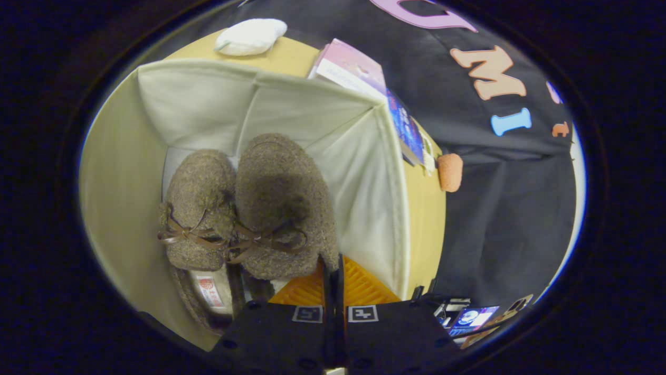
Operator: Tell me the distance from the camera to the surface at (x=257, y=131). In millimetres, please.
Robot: 138 millimetres.
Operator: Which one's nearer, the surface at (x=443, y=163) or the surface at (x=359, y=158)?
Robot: The surface at (x=359, y=158).
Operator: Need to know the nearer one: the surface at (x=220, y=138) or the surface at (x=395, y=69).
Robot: The surface at (x=220, y=138).
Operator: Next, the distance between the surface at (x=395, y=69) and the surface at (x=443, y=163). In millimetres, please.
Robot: 495 millimetres.
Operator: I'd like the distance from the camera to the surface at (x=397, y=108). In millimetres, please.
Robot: 395 millimetres.
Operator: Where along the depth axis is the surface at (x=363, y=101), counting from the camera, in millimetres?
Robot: 112 millimetres.
